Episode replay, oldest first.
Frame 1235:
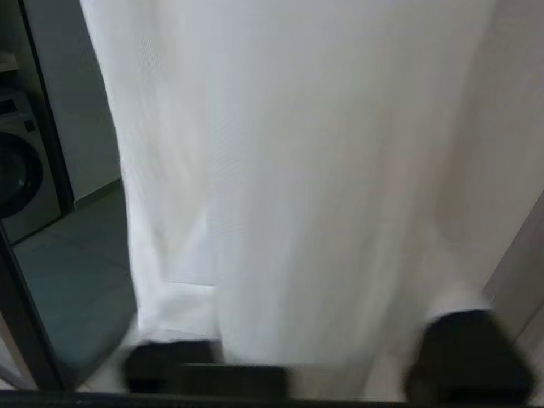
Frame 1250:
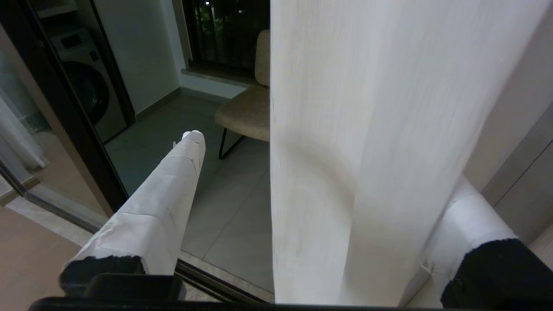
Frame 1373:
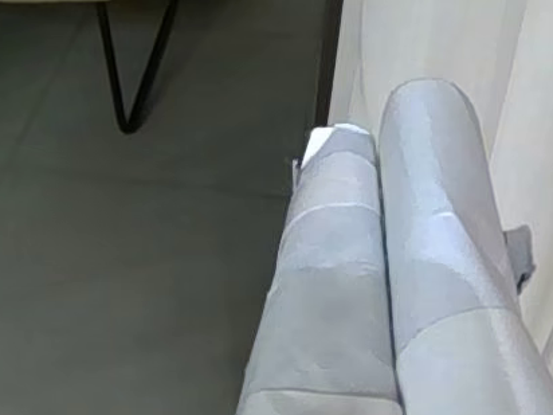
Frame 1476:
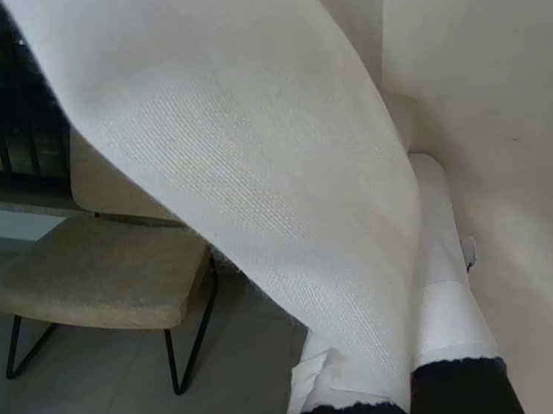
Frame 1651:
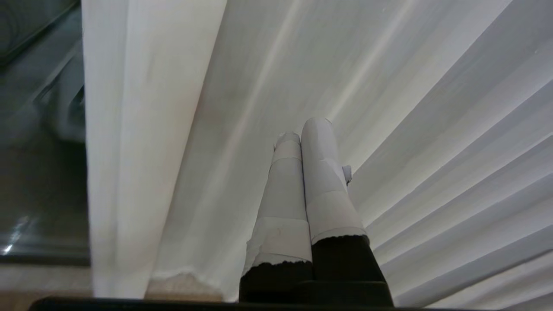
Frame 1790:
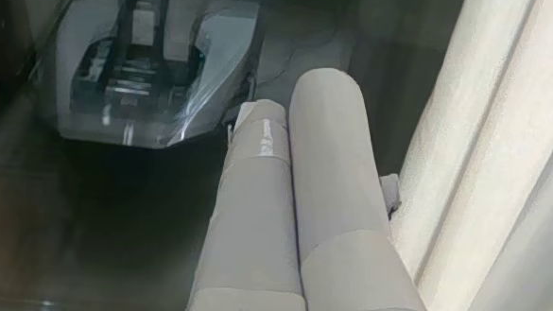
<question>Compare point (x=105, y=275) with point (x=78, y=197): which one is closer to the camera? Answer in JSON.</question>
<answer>{"answer": "point (x=78, y=197)"}</answer>
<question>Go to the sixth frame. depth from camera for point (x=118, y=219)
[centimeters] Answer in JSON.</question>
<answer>{"answer_cm": 87}</answer>
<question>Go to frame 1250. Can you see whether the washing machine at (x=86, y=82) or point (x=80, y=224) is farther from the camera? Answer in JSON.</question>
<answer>{"answer": "washing machine at (x=86, y=82)"}</answer>
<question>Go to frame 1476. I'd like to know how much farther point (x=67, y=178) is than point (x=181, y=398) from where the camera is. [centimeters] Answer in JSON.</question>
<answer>{"answer_cm": 63}</answer>
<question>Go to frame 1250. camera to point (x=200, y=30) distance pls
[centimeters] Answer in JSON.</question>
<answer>{"answer_cm": 245}</answer>
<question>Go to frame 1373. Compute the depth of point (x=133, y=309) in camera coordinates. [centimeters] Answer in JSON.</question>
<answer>{"answer_cm": 154}</answer>
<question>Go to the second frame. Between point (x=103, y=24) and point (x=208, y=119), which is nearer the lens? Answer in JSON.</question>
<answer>{"answer": "point (x=103, y=24)"}</answer>
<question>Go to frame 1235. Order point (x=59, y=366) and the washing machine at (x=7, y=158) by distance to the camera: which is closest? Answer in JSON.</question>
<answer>{"answer": "point (x=59, y=366)"}</answer>
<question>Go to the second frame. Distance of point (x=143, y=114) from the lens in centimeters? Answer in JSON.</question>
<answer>{"answer_cm": 250}</answer>
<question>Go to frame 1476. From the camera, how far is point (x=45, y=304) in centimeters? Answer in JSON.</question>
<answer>{"answer_cm": 159}</answer>
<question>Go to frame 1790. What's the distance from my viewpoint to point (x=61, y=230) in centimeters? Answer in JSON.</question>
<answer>{"answer_cm": 89}</answer>
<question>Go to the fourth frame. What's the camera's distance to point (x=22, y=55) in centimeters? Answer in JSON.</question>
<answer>{"answer_cm": 209}</answer>
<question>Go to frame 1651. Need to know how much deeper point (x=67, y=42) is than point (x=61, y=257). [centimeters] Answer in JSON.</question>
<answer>{"answer_cm": 76}</answer>
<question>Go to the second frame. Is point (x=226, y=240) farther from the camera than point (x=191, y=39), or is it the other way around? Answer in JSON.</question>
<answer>{"answer": "point (x=191, y=39)"}</answer>
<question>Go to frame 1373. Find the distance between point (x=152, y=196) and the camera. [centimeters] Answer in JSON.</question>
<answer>{"answer_cm": 173}</answer>
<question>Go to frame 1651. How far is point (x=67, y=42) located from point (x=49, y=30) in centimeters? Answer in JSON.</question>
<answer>{"answer_cm": 11}</answer>
